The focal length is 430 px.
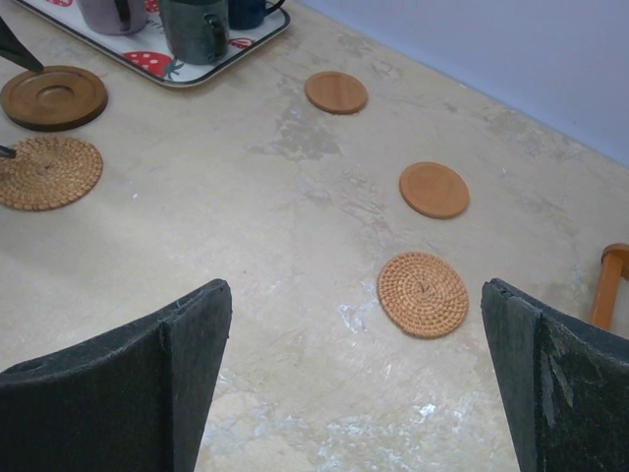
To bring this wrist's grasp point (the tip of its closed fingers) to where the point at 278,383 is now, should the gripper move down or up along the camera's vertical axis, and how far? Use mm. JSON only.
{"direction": "down", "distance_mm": 113}

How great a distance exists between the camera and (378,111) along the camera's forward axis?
2.002 ft

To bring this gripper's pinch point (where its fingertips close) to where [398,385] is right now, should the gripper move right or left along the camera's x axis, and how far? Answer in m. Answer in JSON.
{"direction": "right", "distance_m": 0.064}

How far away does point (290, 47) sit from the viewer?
2.221ft

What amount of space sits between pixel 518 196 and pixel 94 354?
0.560 meters

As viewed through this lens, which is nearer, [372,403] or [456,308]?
[372,403]

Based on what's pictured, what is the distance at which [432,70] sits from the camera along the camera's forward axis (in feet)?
2.385

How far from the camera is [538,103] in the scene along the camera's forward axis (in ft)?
2.155

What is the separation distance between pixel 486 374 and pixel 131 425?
1.275ft

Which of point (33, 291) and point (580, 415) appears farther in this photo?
point (33, 291)

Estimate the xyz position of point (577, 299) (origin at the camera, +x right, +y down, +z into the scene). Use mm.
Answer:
(303, 73, 460)

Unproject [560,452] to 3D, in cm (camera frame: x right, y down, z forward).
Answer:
(5.3, 4.7, 8.6)

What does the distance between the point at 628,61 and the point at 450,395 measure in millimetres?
524

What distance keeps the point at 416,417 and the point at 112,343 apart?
0.343 m

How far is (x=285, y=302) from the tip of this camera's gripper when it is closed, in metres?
0.287

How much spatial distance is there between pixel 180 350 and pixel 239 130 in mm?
482

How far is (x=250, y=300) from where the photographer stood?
427 millimetres

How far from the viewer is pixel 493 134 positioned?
0.612 metres

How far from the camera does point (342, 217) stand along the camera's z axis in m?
0.496

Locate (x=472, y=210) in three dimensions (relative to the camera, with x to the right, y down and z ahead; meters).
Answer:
(0.199, -0.032, 0.521)

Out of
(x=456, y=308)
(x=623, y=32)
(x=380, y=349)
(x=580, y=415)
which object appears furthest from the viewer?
(x=623, y=32)

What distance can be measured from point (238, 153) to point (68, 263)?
0.217 meters

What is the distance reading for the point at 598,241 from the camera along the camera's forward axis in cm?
51.3

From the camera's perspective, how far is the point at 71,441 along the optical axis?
71mm

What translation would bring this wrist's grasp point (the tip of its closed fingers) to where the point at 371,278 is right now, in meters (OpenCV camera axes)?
(0.047, 0.028, 0.304)

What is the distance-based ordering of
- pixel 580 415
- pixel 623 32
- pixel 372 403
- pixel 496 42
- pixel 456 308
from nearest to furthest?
1. pixel 580 415
2. pixel 372 403
3. pixel 456 308
4. pixel 623 32
5. pixel 496 42

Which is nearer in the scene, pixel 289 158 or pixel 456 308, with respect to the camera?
pixel 456 308
